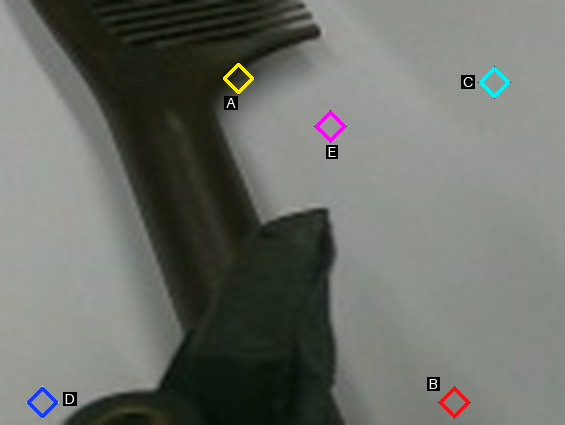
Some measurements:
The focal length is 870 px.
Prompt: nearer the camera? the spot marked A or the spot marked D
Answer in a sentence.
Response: Out of the spot marked A and the spot marked D, closest to the camera is the spot marked D.

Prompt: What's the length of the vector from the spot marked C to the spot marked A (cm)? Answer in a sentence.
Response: A straight line from the spot marked C to the spot marked A would be 5.3 cm long.

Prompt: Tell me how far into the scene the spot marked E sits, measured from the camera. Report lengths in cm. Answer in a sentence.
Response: The distance between the lens and the spot marked E is 17.3 cm.

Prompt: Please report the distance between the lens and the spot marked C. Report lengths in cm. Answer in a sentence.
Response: From the lens, the spot marked C is about 17.9 cm away.

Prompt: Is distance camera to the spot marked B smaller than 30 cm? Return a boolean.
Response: true

